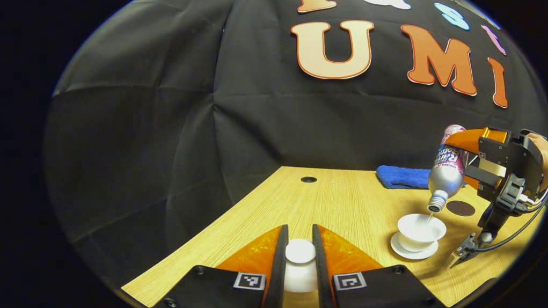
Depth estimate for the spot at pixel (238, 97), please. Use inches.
approximately 25.4 in
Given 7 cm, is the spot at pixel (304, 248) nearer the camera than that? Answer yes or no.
no
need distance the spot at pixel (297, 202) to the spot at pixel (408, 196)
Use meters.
approximately 0.326 m
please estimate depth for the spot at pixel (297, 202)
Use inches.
approximately 16.5 in
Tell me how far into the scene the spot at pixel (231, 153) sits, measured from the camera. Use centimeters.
approximately 70.9 cm
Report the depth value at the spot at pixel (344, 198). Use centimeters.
approximately 41.9 cm
